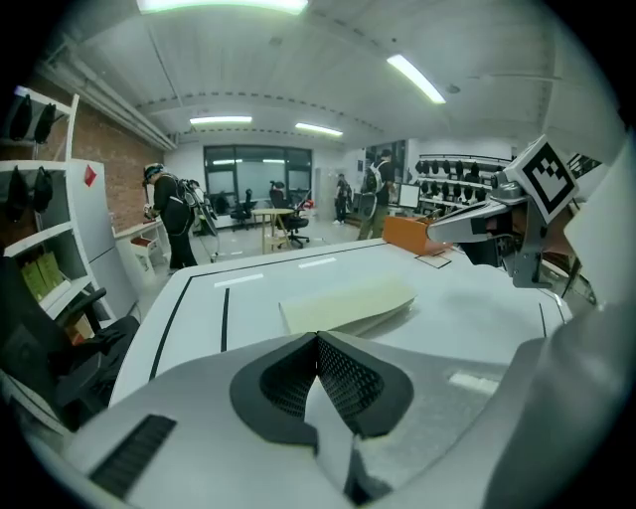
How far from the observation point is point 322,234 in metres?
3.540

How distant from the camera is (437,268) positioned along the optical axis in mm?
280

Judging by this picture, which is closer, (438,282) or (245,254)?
(438,282)

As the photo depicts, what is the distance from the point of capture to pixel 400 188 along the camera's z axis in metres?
2.355

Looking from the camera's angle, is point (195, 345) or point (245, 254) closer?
point (195, 345)

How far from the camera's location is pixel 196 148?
2958mm

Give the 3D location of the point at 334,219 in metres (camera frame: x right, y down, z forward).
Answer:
(0.650, -1.306, 5.211)

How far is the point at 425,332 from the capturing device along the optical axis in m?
0.138

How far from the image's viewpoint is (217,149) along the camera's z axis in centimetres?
331.5

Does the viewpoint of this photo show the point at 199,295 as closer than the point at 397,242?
Yes

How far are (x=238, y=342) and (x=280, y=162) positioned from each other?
17.276 feet

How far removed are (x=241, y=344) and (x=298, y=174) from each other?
535.5cm

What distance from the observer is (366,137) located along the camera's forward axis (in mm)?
3656

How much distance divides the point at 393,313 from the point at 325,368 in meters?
0.110

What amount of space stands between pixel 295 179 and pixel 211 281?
204.23 inches

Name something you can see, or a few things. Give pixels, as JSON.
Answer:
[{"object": "case", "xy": [348, 301]}]

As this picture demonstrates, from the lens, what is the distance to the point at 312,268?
28.0cm

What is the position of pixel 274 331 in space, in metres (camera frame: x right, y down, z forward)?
(-0.044, 0.080, 0.147)
